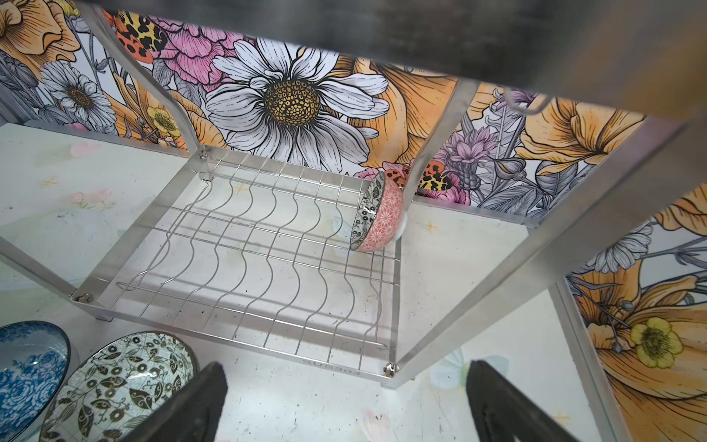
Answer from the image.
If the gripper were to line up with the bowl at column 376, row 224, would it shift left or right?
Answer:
right
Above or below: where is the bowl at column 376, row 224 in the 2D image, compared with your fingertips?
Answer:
above
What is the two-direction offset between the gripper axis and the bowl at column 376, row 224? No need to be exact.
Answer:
right 2 inches; down 2 inches
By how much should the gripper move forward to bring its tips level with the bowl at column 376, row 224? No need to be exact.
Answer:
9 inches
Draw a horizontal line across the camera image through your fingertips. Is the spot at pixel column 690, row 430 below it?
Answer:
yes
